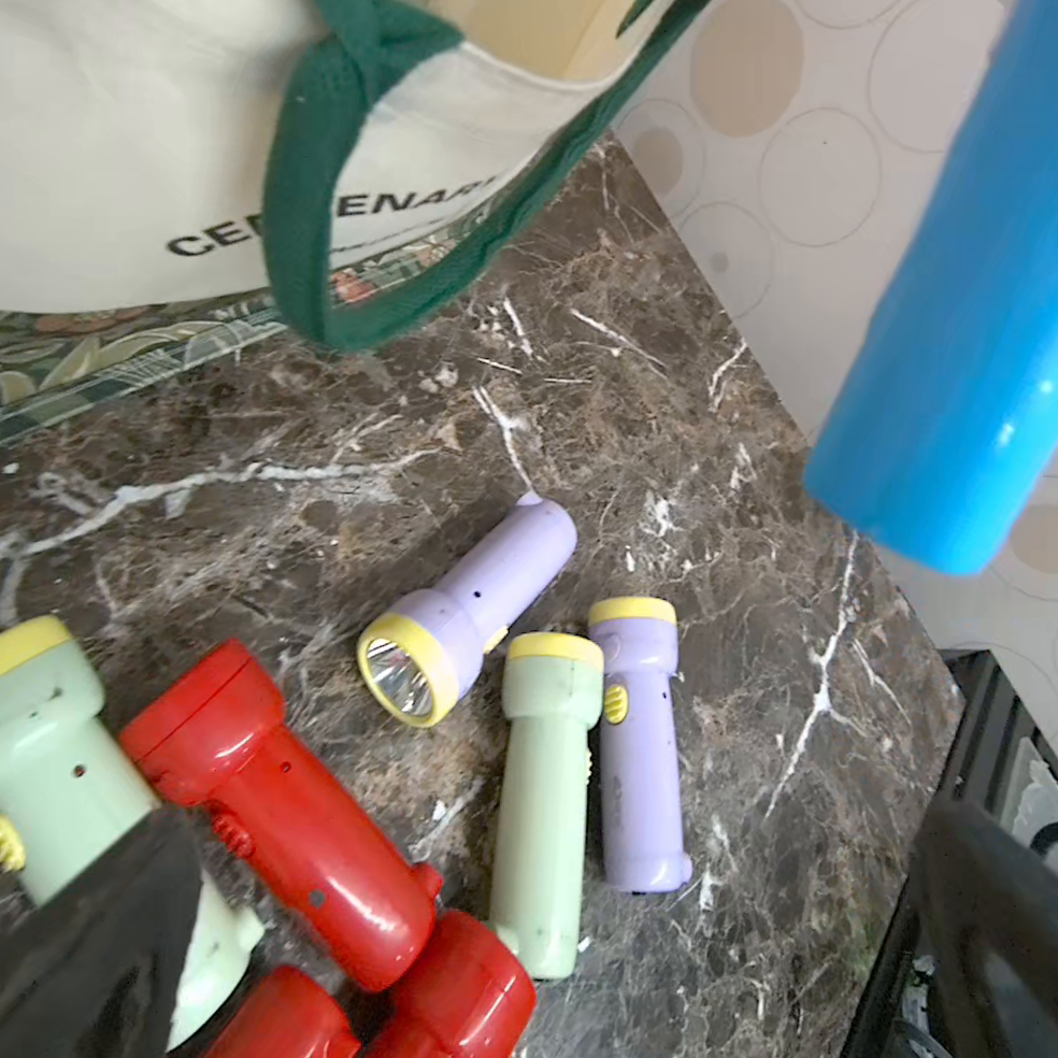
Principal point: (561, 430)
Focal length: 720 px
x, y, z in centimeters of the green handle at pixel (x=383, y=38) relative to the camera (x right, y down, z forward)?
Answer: (-3.2, -7.0, 13.4)
